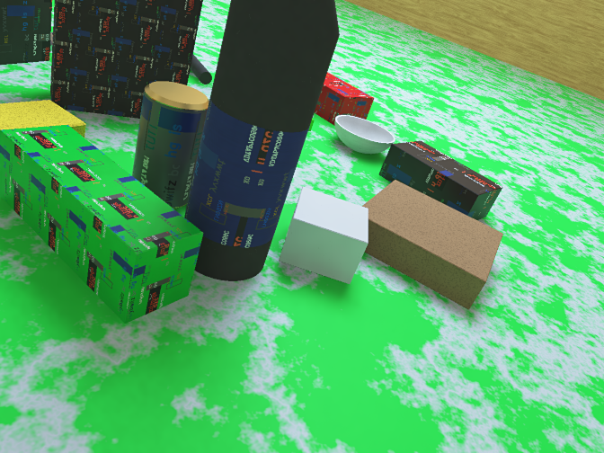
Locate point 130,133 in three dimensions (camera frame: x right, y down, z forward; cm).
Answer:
(-23.2, -12.6, 66.0)

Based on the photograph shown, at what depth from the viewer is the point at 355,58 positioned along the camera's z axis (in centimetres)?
168.5

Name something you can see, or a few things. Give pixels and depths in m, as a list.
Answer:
- box (440, 178): 0.737 m
- can (169, 139): 0.481 m

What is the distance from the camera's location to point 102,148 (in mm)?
601

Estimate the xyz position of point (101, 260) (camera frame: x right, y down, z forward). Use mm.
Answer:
(-155, 26, 375)

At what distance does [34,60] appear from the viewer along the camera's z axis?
0.768 metres

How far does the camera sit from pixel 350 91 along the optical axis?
98.9 centimetres

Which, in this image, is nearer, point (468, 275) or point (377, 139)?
point (468, 275)

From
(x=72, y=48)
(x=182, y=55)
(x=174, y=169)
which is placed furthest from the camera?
(x=182, y=55)

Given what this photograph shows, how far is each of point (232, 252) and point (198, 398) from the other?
0.140 meters

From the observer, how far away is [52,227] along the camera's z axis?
411 mm

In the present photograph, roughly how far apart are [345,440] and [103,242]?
0.755ft

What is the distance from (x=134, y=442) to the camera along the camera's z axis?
0.984 ft

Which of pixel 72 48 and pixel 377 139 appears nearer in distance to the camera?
pixel 72 48

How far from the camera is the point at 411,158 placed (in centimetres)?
76.5

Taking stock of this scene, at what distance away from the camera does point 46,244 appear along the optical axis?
0.426 m

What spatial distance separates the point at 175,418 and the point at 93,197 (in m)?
0.182

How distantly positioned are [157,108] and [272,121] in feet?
0.488
